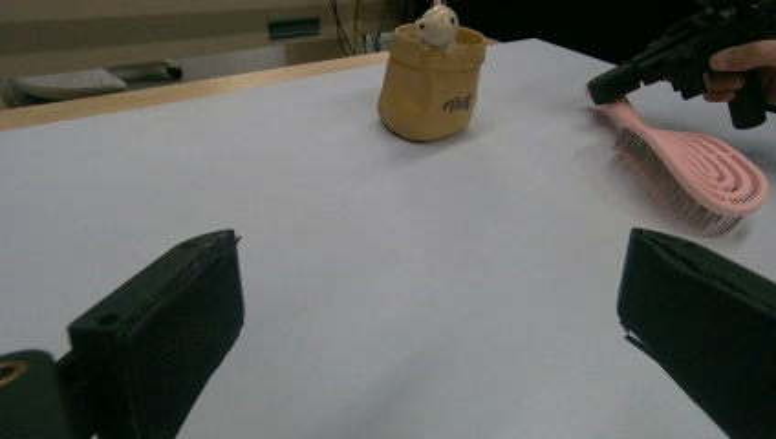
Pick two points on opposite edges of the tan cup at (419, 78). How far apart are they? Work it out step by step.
Real size ≈ 7.6 cm
Edge pixels: (385, 71), (476, 92)
Size in pixels = sqrt((476 - 385)^2 + (92 - 71)^2) = 93 px
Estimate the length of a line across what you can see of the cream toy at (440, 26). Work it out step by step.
Real size ≈ 2.9 cm
Edge pixels: (416, 26), (458, 26)
Size in pixels = 458 - 416 = 42 px
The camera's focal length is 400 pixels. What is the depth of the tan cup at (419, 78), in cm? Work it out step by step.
Distance from the camera = focal length * real size / size in pixels = 400 * 7.6 / 93 = 32.7 cm
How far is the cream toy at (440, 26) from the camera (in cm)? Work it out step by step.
Distance from the camera = focal length * real size / size in pixels = 400 * 2.9 / 42 = 27.6 cm
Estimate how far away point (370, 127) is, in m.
0.350
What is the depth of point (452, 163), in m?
0.313
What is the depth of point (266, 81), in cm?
45.0
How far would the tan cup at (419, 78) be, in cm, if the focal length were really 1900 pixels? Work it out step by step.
Distance from the camera = focal length * real size / size in pixels = 1900 * 7.6 / 93 = 155.3 cm
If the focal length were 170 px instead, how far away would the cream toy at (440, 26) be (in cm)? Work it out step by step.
Distance from the camera = focal length * real size / size in pixels = 170 * 2.9 / 42 = 11.7 cm
